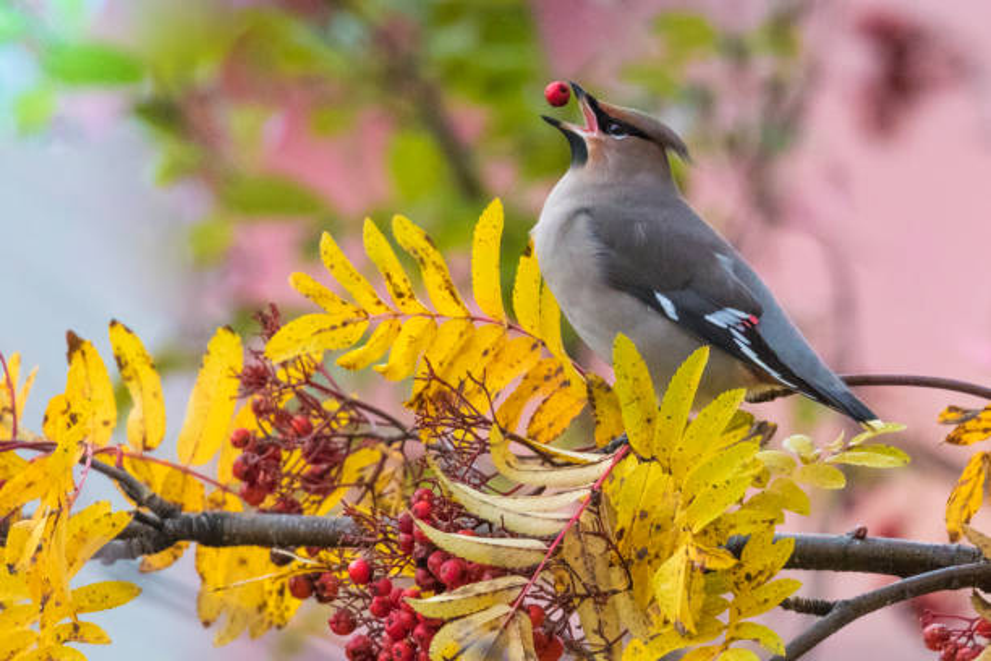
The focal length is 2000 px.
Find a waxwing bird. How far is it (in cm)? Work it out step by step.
Position in the image: (664, 268)
Edge pixels: (544, 119), (865, 423)
Size in pixels = sqrt((865 - 544)^2 + (423 - 119)^2) = 442 px
Real size: about 17.2 cm
Depth = focal length * real size / size in pixels = 2000 * 17.2 / 442 = 77.8 cm
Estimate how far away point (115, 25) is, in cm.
104.3
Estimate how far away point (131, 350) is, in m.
0.585
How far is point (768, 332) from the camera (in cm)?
74.1
